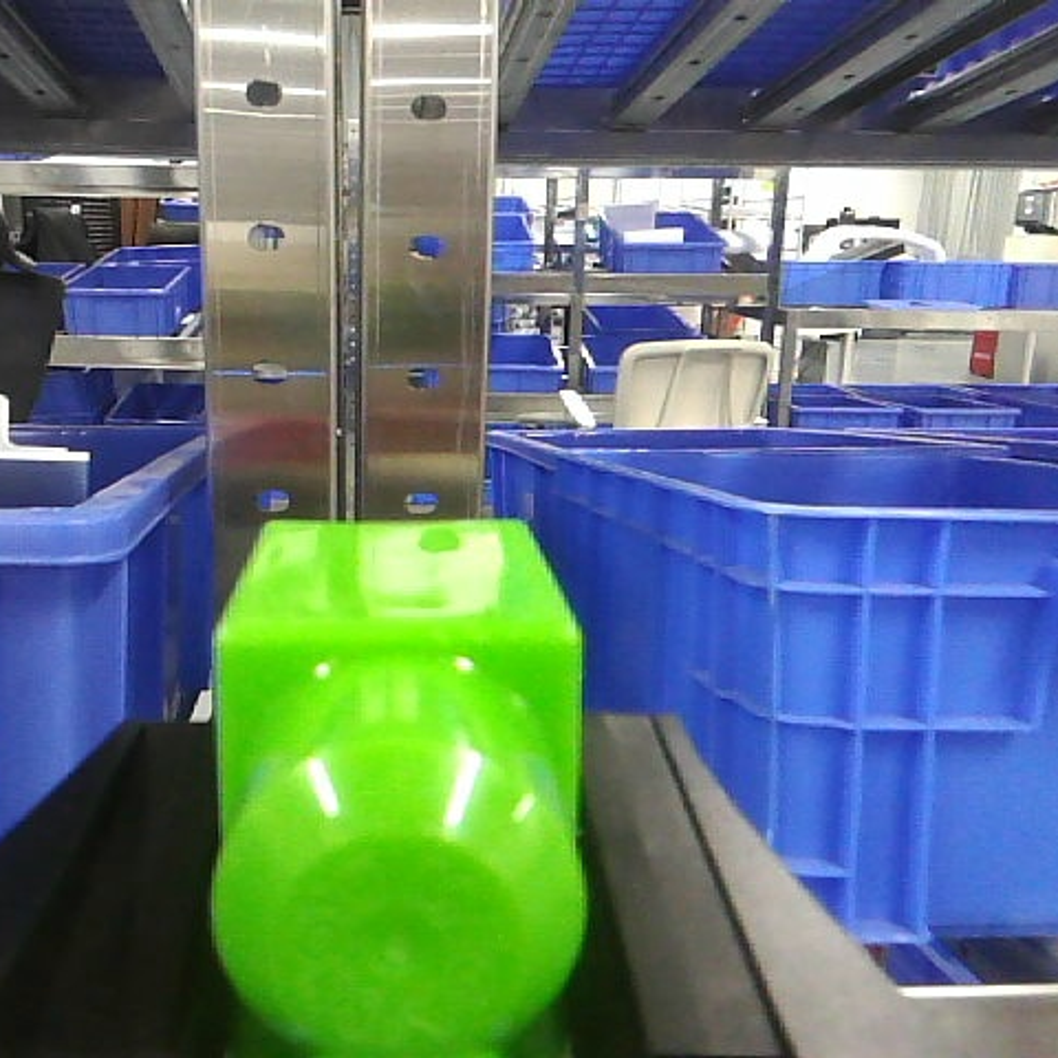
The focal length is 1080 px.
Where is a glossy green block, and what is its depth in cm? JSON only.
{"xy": [400, 887], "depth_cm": 7.5}
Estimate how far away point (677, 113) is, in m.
1.131
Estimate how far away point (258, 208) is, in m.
0.400
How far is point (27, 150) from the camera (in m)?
1.170
